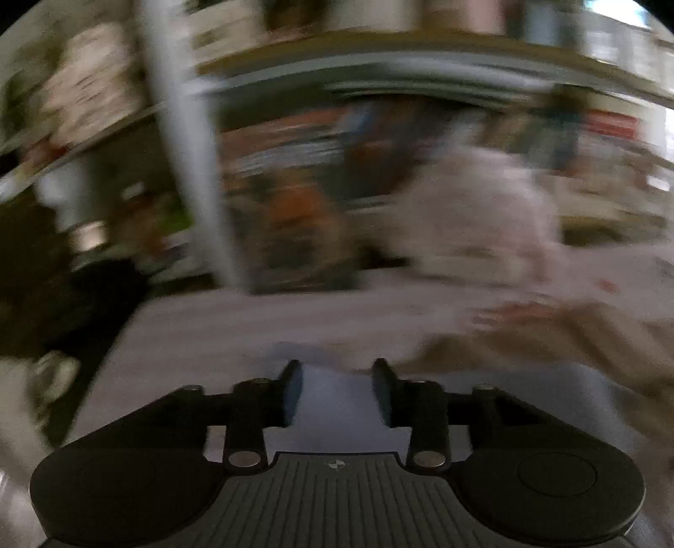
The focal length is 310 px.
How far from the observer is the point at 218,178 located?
382 millimetres

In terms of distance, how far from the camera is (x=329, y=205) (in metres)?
0.376

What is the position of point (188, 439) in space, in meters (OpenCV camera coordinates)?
(-0.036, 0.035, 0.063)

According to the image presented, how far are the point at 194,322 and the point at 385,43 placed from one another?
1.491 ft

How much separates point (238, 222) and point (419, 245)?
9.54 inches

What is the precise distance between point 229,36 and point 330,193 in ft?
0.842

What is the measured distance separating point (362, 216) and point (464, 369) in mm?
264

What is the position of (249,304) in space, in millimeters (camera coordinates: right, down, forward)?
(-123, 20, 423)

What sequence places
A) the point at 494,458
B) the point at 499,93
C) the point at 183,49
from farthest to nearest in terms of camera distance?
the point at 499,93
the point at 183,49
the point at 494,458

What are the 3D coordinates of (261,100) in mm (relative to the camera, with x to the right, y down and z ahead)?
(-125, -312, 439)

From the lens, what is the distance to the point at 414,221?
39.0 centimetres

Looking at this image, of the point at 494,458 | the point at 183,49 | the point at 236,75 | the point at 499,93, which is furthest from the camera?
the point at 236,75

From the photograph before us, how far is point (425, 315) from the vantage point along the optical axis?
35.7cm

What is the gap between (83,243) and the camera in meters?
0.451

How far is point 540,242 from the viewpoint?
355 mm

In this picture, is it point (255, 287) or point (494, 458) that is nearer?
point (494, 458)

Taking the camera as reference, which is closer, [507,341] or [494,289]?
[507,341]

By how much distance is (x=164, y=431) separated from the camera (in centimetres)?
6.4

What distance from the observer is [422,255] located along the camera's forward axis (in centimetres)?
39.8

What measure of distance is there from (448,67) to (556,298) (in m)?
0.319

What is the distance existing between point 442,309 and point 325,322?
0.462 feet

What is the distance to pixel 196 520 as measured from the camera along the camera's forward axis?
1.55 inches

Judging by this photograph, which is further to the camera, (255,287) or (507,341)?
(255,287)
